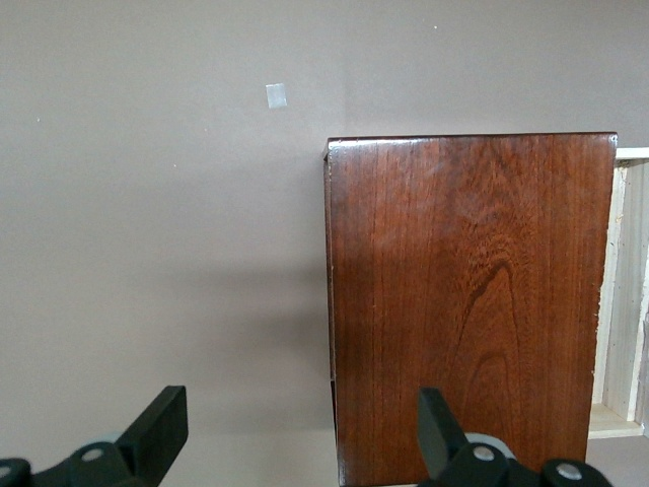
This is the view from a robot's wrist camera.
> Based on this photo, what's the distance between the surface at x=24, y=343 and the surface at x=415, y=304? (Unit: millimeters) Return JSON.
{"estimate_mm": 562}
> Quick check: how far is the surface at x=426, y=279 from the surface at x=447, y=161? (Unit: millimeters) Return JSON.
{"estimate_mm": 105}
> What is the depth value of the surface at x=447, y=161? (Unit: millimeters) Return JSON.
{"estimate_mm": 338}
